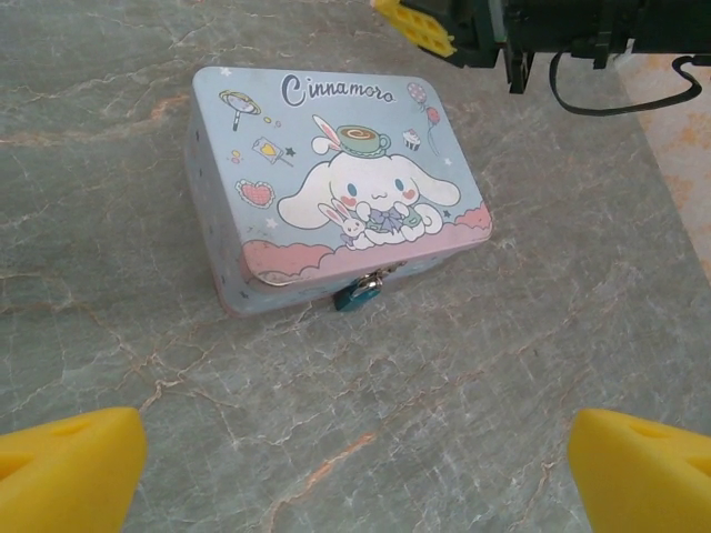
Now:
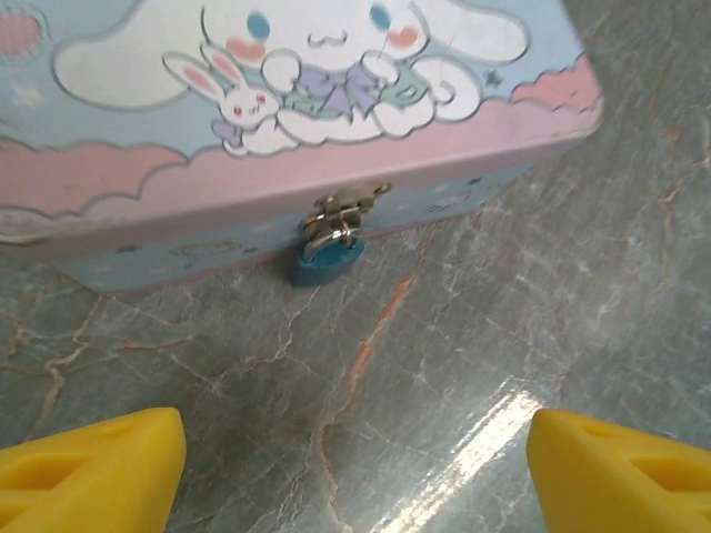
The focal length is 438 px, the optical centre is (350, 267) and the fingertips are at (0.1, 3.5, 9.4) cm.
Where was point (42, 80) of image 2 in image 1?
[275, 216]
